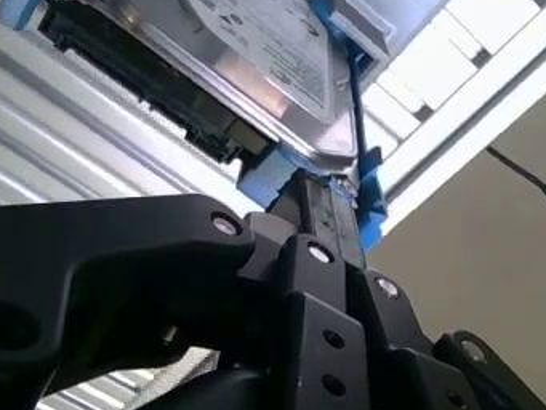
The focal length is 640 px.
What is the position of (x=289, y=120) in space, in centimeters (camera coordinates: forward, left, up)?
(18.4, -0.5, 2.4)

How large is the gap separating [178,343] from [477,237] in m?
1.326

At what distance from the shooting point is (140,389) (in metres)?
0.469

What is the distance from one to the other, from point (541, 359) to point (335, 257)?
159.5 cm

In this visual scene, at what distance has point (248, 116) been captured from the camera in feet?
0.573

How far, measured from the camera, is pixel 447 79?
32.9 centimetres

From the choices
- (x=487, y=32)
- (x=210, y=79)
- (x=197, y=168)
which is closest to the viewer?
(x=210, y=79)

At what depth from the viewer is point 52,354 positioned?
72 mm

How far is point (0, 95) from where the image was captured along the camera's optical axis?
13.58 inches

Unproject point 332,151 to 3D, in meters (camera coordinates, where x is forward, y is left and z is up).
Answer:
(0.189, -0.018, 0.016)

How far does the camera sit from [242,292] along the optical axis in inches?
4.46

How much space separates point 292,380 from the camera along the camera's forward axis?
8.1 centimetres

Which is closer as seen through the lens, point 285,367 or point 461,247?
point 285,367

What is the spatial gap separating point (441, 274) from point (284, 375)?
1.388m

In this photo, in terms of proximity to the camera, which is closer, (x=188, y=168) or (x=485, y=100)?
(x=485, y=100)

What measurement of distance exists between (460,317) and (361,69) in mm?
1292

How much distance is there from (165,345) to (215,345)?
0.011m

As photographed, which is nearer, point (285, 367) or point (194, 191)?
point (285, 367)

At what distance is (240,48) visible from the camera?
0.633 feet

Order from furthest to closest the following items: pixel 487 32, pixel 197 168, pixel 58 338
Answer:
pixel 197 168 → pixel 487 32 → pixel 58 338

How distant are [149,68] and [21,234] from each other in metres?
0.092

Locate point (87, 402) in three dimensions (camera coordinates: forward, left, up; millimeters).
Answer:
(476, 140, -149)

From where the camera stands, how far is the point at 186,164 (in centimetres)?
36.3
